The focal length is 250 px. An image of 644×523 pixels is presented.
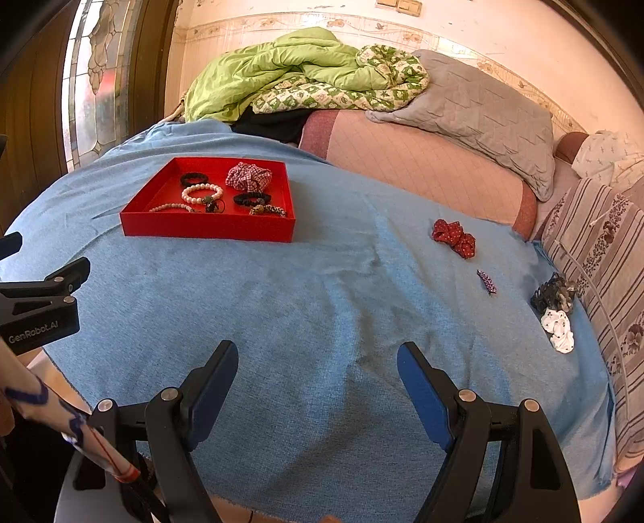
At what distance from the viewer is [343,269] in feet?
0.972

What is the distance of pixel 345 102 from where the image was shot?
0.586 meters

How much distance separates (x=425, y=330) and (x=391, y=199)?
35.6 cm

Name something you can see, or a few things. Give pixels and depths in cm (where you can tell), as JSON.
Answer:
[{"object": "red dotted scrunchie", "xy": [454, 237], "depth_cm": 37.9}, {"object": "red checked scrunchie", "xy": [249, 177], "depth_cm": 37.3}, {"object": "dark scrunchie", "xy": [555, 293]}, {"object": "white bead bracelet", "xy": [201, 193]}, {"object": "grey pillow", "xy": [475, 108], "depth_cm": 50.1}, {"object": "blue cloth", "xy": [322, 305], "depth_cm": 24.3}]

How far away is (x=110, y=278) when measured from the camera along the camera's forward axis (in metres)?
0.202

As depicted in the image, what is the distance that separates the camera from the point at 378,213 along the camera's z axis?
1.432 ft

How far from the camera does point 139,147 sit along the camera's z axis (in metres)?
0.498

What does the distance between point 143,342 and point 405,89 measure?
790 millimetres

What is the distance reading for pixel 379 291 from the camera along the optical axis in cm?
27.9

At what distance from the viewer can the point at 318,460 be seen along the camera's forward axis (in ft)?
0.442

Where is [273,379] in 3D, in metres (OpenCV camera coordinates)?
(-0.034, 0.077, 0.174)

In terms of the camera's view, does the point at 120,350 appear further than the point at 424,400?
Yes

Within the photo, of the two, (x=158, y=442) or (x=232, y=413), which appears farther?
(x=232, y=413)

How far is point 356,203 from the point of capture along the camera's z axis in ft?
1.495

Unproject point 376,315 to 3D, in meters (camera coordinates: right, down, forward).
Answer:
(0.060, 0.039, 0.247)

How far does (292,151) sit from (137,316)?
23.72 inches

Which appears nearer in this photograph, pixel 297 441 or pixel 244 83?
pixel 297 441

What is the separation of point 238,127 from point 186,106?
255mm
